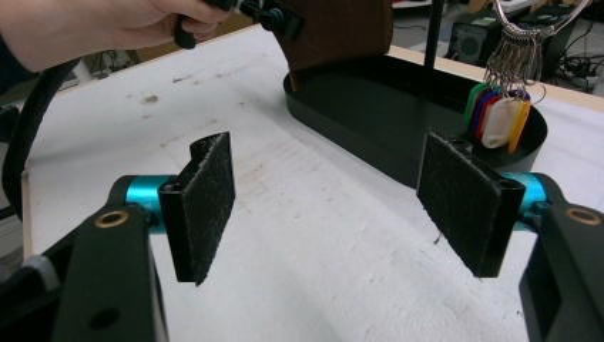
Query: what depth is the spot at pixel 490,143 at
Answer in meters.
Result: Around 0.280m.
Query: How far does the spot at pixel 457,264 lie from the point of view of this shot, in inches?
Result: It's about 8.2in away.
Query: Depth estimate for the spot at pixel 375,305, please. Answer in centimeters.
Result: 19.4cm or so.
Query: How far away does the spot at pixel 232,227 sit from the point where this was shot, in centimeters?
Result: Estimated at 25.8cm.
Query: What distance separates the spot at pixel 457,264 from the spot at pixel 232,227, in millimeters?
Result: Roughly 171mm.
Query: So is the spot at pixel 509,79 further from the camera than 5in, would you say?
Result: Yes
